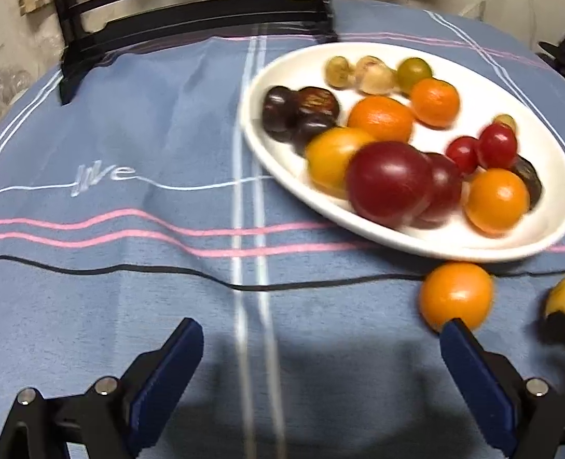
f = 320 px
Camera distance of the point at column 504, row 218, in millimetres?
142 millimeters
The point at column 356, row 239 or the point at column 141, row 83: which one is farther away from the camera?
The point at column 141, row 83
What is the range offset of the point at column 198, row 37 behind the point at column 164, row 292, in millimetres?
218 millimeters
How much is the distance from the point at column 504, row 218 to the point at column 198, row 37, in millimetres?
415 millimeters
If you stretched a string from the point at column 533, row 286 straight to the point at column 141, row 83, how long would it be, in millimetres?
386 millimeters
Camera distance of the point at column 373, row 97, in millimetres?
182 millimeters
Can you tell how far the point at column 533, row 286 is from the camera, in millimetres?
145 millimeters
